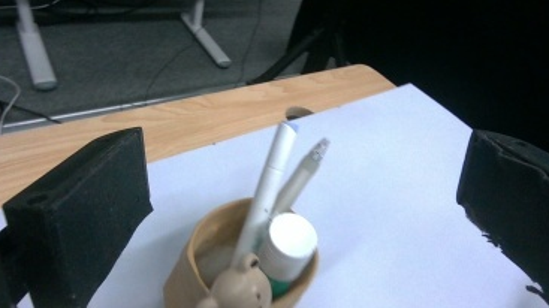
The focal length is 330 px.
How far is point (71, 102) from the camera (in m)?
1.152
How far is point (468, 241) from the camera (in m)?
0.338
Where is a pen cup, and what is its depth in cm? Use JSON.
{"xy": [217, 229], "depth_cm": 20.2}
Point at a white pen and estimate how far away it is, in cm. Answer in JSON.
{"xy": [308, 166], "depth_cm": 20.2}
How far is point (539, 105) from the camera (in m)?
0.906
